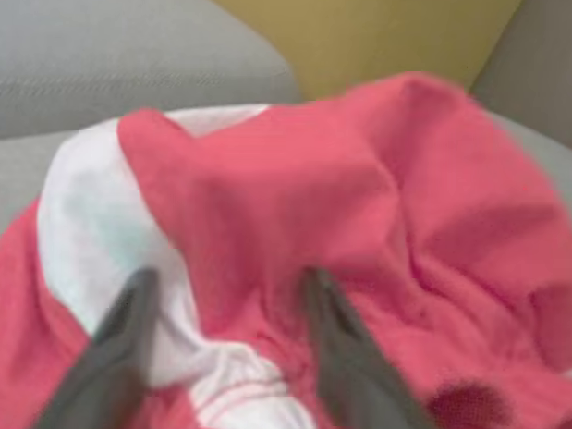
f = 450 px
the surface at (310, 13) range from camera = 597 mm
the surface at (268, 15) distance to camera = 642 mm
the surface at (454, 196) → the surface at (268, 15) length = 586 mm
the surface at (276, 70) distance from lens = 556 mm
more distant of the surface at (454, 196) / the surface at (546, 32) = the surface at (546, 32)
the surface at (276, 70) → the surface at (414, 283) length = 480 mm
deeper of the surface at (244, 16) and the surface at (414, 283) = the surface at (244, 16)
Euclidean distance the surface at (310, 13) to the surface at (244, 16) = 123 mm
